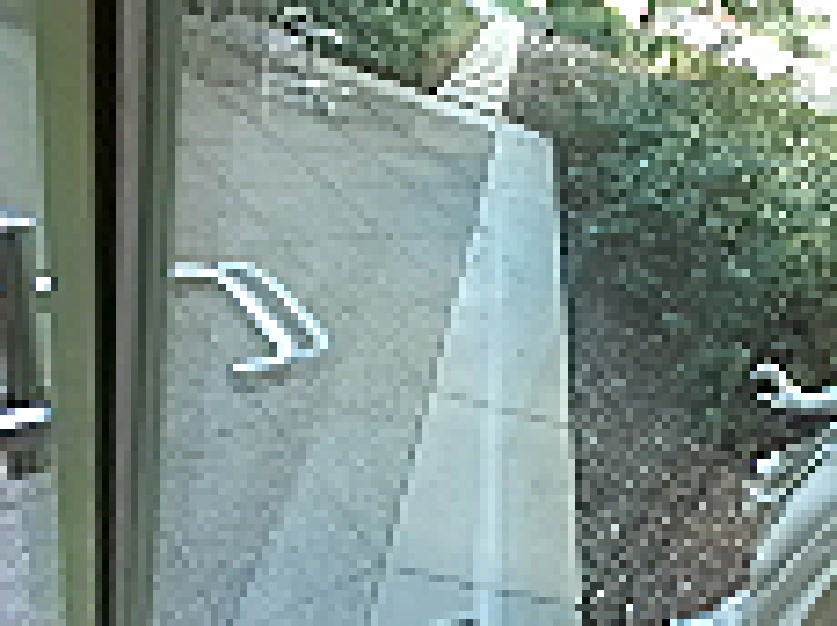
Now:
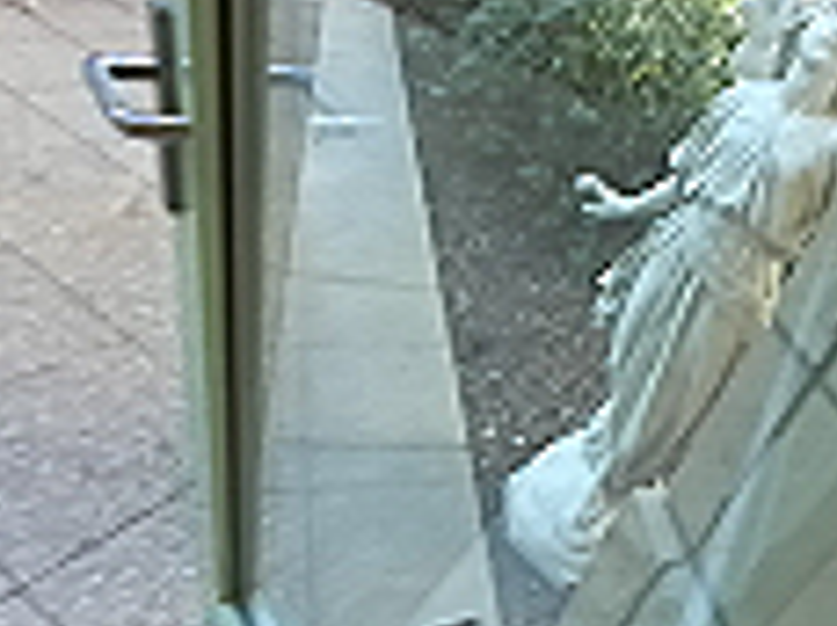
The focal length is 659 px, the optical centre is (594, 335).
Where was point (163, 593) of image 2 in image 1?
out of view
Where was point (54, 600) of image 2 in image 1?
out of view
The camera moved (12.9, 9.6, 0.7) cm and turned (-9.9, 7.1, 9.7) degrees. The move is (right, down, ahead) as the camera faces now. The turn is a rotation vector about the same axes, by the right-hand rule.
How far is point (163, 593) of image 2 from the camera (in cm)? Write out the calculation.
In image 1: out of view, so can't triangulate
Depth by eye ≈ 111.6 cm
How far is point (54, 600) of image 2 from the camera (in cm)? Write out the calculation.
In image 1: out of view, so can't triangulate
Depth by eye ≈ 106.4 cm
